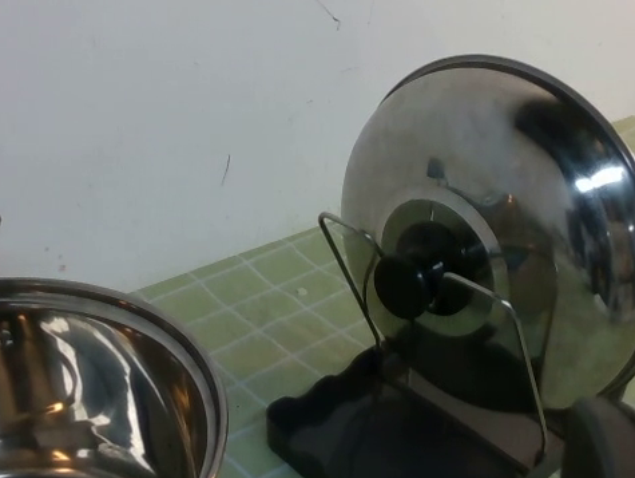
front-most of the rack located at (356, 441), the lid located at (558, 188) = The lid.
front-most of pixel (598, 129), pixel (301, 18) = Pixel (598, 129).
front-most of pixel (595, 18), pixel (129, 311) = Pixel (129, 311).
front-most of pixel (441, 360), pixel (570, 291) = Pixel (570, 291).
